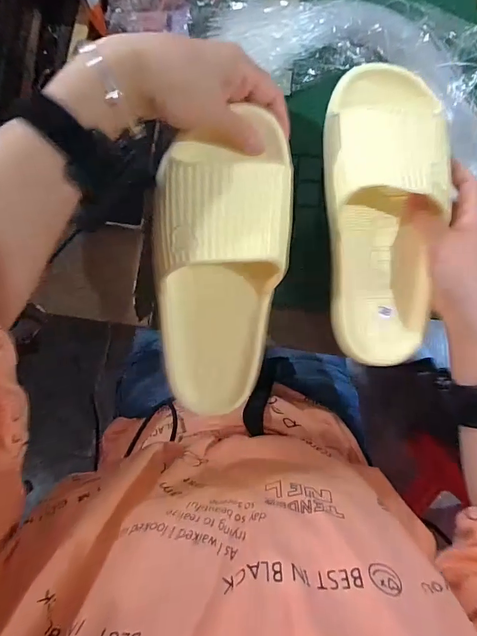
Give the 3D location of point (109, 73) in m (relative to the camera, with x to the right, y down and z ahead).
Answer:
(-0.071, -0.135, 0.211)

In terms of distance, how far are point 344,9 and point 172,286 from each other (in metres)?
0.351

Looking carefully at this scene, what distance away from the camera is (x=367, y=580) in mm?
225

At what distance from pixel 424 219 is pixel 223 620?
319mm

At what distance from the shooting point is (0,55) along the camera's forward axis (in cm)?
36.0

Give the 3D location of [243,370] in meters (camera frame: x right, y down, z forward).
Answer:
(0.004, 0.045, 0.331)

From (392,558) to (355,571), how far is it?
0.031m

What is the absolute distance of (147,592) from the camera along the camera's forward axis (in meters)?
0.201

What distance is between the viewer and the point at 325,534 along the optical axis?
252 millimetres

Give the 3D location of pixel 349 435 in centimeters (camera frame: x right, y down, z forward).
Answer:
(13.4, 14.2, 46.2)

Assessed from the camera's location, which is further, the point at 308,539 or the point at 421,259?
the point at 421,259

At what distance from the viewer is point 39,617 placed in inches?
6.80

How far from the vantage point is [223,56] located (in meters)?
0.243

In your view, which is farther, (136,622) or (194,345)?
(194,345)

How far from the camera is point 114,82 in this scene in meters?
0.214

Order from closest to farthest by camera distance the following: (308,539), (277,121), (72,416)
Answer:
(308,539)
(277,121)
(72,416)

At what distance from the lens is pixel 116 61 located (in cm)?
21.1

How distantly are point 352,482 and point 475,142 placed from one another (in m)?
0.368

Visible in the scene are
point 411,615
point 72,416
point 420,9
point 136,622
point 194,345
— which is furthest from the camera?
point 72,416

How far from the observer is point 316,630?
0.201 m

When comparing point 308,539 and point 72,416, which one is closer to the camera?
point 308,539

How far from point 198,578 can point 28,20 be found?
1.699 ft

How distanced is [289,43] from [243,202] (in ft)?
0.801
